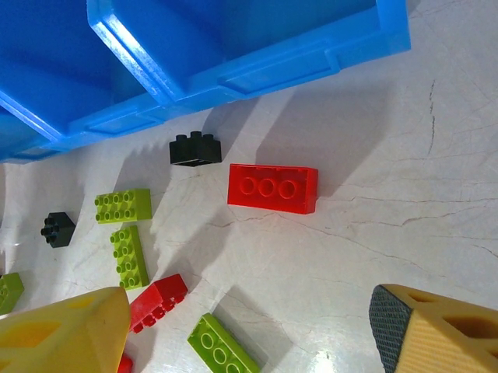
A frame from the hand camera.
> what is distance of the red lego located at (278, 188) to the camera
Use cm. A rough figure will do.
Approx. 21 centimetres.
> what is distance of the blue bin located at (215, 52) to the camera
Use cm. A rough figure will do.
Approx. 25 centimetres.
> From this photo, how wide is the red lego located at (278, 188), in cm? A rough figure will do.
Approx. 3 centimetres.
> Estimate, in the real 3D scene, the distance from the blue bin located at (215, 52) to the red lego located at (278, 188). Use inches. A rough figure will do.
Approx. 5 inches.
